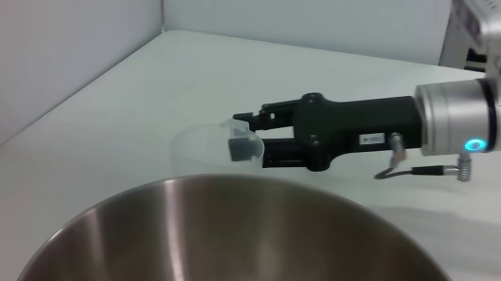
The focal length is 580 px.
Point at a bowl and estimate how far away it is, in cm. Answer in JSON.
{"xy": [235, 239], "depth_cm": 39.0}
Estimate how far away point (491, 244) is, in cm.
45.1
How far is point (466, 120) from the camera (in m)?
0.409
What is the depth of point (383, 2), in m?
0.747
